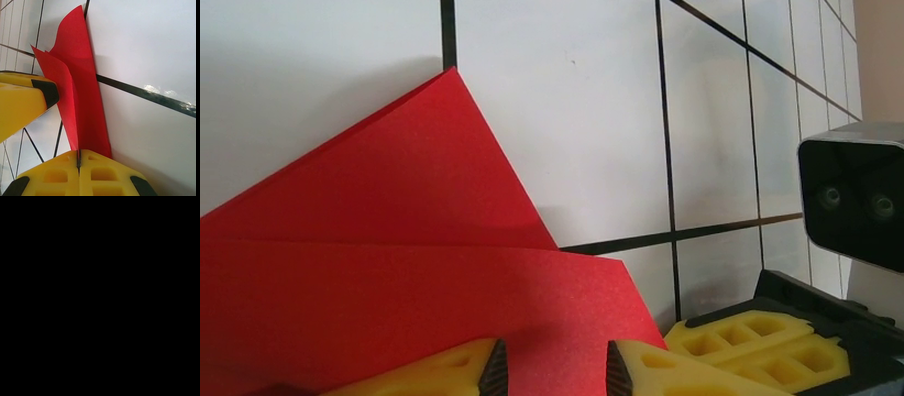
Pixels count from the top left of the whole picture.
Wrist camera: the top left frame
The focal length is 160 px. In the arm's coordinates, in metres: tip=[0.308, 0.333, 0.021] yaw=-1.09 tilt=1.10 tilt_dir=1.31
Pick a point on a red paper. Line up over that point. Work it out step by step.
Red paper: at (80, 81)
Spot straight below the gripper: (96, 156)
Offset right in the image ≈ -0.006 m
Offset up in the image ≈ 0.049 m
Image right, in the arm's axes = (cos(yaw), sin(yaw)) = (cos(-1.09), sin(-1.09)) = (0.462, -0.887)
Image up, in the arm's axes = (-sin(yaw), cos(yaw)) = (0.887, 0.462)
Move = offset right × image right + offset up × image up = -0.006 × (0.462, -0.887) + 0.049 × (0.887, 0.462) = (0.041, 0.028) m
New position = tip + move = (0.308, 0.333) + (0.041, 0.028) = (0.349, 0.361) m
Length of the move = √(0.041² + 0.028²) = 0.050 m
Already lined up (within 0.02 m)? 0.050 ≥ 0.02, so no
